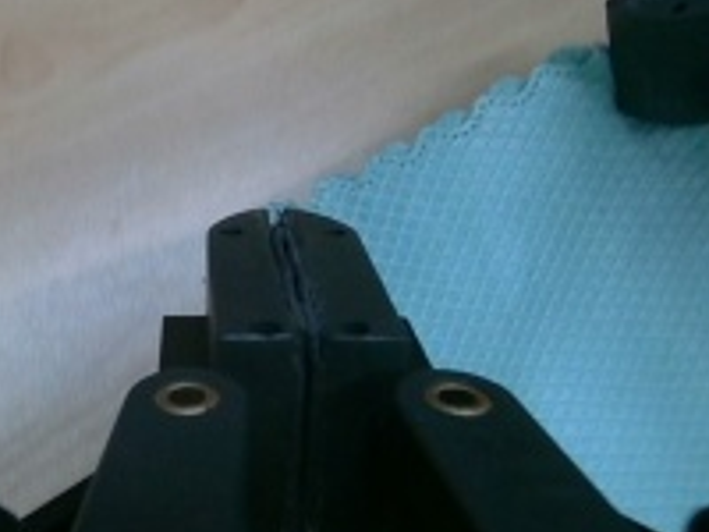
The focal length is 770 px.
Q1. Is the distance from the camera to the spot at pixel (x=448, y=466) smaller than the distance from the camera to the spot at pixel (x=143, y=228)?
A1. yes

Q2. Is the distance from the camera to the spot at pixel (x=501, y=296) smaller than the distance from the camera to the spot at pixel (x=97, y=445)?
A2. no

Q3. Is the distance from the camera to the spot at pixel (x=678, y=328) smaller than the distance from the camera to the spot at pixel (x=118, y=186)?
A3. no

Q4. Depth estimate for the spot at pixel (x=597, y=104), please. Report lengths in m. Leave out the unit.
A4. 0.158

